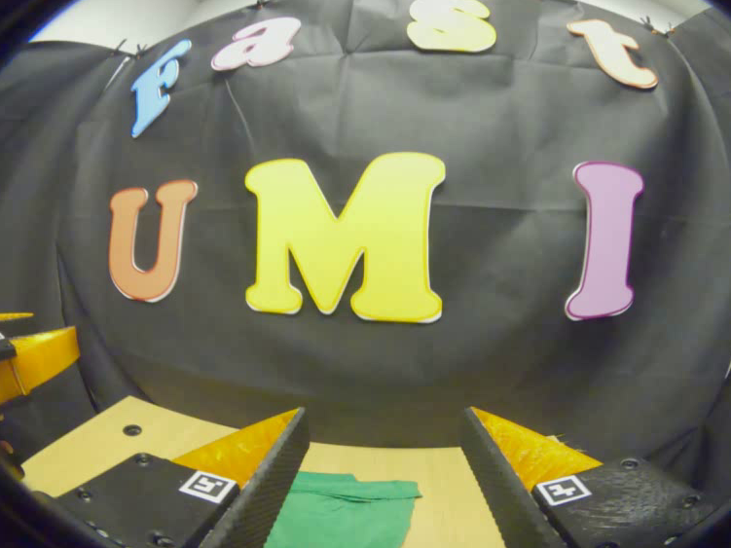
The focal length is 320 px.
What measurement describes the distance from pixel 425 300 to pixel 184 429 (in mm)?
660

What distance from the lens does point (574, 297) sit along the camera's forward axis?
1.444 ft

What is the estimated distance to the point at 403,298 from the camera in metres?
0.49

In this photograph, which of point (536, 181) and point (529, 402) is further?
point (529, 402)

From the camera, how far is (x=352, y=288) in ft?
1.68

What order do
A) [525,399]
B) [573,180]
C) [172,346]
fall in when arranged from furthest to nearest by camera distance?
[172,346] → [525,399] → [573,180]

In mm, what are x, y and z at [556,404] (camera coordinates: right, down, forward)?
(385, 304, 495)

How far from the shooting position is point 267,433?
0.370ft

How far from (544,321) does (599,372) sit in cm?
20.7

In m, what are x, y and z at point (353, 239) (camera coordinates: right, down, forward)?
(-0.019, -0.063, 0.505)

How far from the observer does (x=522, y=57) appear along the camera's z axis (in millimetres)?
471

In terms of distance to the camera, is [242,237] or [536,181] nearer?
[536,181]

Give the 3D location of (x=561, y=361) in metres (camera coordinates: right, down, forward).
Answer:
(0.357, 0.184, 0.469)

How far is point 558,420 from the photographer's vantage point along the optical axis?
19.93 inches

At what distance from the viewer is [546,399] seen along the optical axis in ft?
1.62

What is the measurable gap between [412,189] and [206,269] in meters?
0.42

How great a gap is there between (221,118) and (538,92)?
0.69 m

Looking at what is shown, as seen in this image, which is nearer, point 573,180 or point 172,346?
point 573,180

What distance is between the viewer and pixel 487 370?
1.599ft

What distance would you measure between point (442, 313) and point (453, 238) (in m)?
0.14

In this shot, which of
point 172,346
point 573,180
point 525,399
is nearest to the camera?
point 573,180

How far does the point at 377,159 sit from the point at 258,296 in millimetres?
344

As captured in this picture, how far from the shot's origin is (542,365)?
47.5 cm
